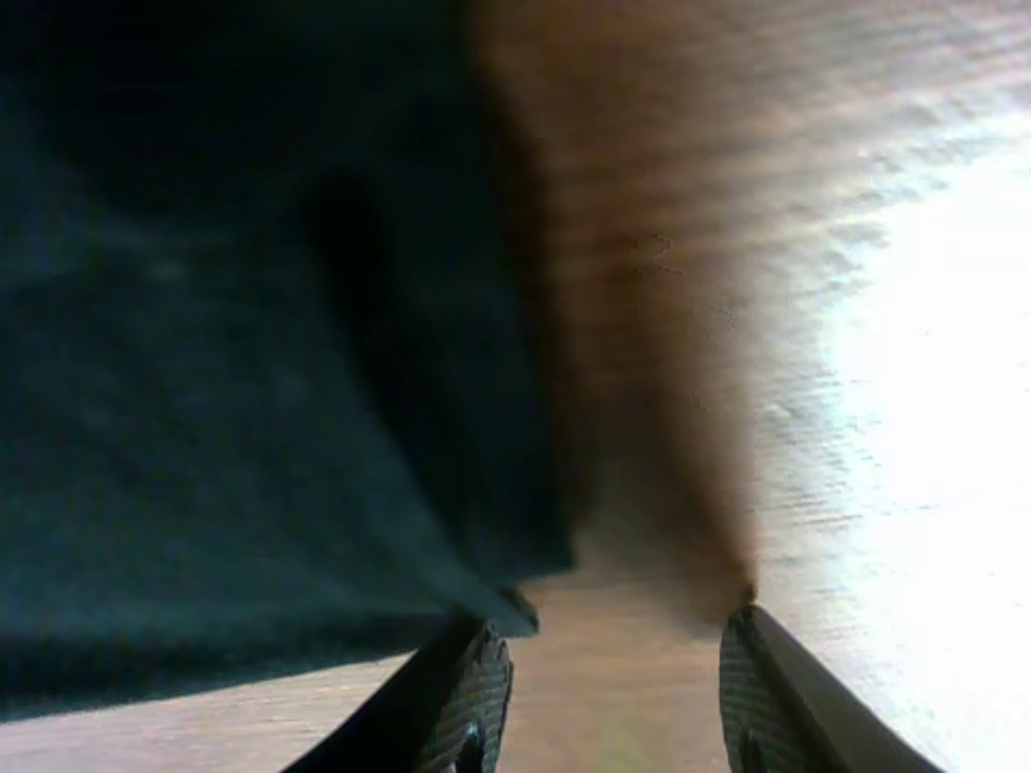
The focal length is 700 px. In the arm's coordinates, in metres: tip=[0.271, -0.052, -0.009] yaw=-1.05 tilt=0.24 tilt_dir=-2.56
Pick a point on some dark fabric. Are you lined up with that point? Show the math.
Dark fabric: pixel (241, 482)
Going straight down, the gripper lands at: (608, 618)
Offset right in the picture ≈ -0.041 m
Offset up in the picture ≈ 0.029 m
Picture right, in the arm's axes = (cos(yaw), sin(yaw)) = (cos(-1.05), sin(-1.05)) = (0.498, -0.867)
Picture up, in the arm's axes = (-sin(yaw), cos(yaw)) = (0.867, 0.498)
Move = offset right × picture right + offset up × picture up = -0.041 × (0.498, -0.867) + 0.029 × (0.867, 0.498) = (0.005, 0.050) m
Goal = tip + move = (0.271, -0.052) + (0.005, 0.050) = (0.276, -0.002) m
Distance to move = √(0.005² + 0.050²) = 0.050 m
Lined up (within 0.02 m)? 0.050 ≥ 0.02, so no
